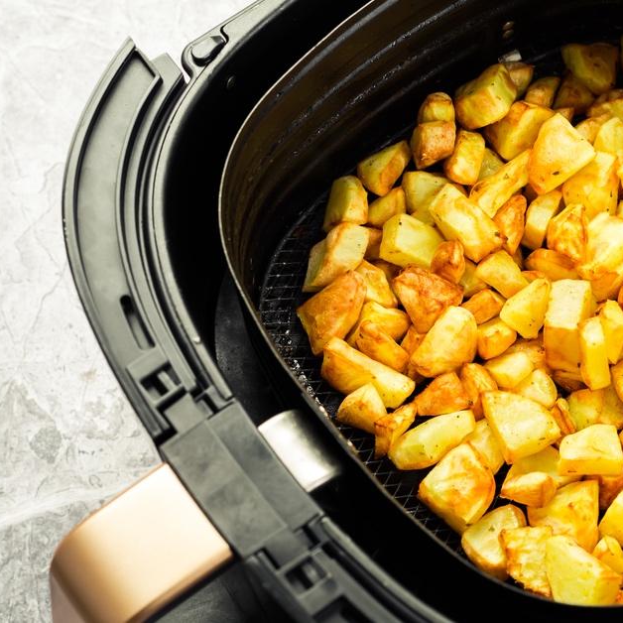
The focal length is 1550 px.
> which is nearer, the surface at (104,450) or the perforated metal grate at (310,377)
the perforated metal grate at (310,377)
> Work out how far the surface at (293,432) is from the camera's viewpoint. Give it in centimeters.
47.8 cm
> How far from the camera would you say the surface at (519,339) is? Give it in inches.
22.4 in
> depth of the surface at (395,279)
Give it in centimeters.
56.7 cm
